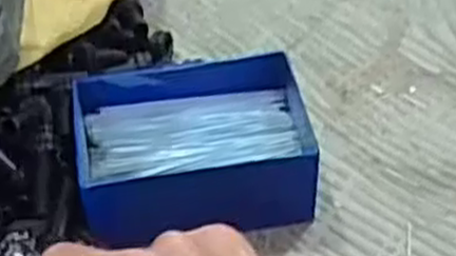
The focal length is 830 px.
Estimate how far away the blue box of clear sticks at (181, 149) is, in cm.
40.3
